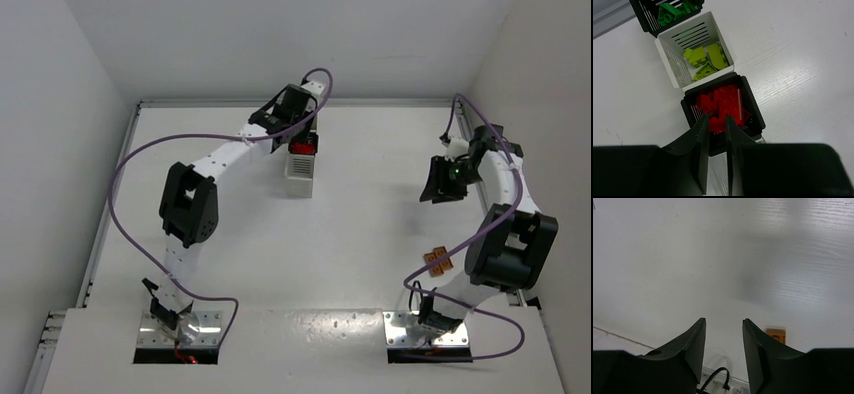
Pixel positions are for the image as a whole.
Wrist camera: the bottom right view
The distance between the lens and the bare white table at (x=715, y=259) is twenty-five centimetres.
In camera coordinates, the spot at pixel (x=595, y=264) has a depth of thirty-seven centimetres.
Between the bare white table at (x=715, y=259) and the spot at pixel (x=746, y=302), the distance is nine centimetres.
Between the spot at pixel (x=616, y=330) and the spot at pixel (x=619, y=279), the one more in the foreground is the spot at pixel (x=619, y=279).
